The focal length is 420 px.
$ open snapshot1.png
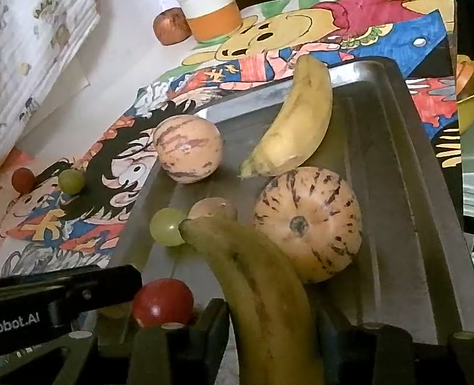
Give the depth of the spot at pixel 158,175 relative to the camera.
32.6 cm, roughly.
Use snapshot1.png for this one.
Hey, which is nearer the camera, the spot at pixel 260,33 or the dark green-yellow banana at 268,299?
The dark green-yellow banana at 268,299 is the nearer one.
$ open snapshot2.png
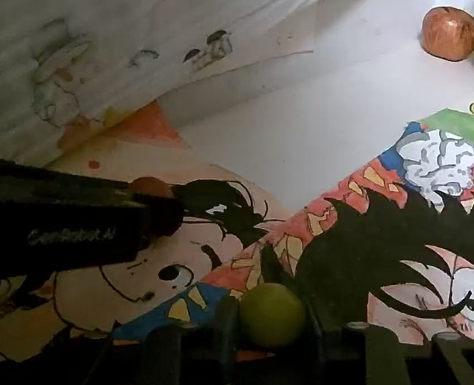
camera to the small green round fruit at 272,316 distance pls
About 13.7 cm from the camera.
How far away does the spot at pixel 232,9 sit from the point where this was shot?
26.5 cm or so.
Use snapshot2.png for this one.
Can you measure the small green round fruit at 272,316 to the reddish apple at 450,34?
About 38.6 cm.
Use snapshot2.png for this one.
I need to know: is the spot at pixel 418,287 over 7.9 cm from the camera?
yes
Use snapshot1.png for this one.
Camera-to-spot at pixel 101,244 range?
It's 30.5 cm away.
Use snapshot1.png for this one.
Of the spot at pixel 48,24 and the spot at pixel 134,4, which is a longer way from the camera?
The farther one is the spot at pixel 134,4.
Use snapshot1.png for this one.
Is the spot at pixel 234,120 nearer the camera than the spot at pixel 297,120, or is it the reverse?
The nearer one is the spot at pixel 297,120.
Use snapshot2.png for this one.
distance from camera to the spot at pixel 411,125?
Looks like 28.2 cm.
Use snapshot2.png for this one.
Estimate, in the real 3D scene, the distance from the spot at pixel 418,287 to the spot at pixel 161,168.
Around 16.8 cm.
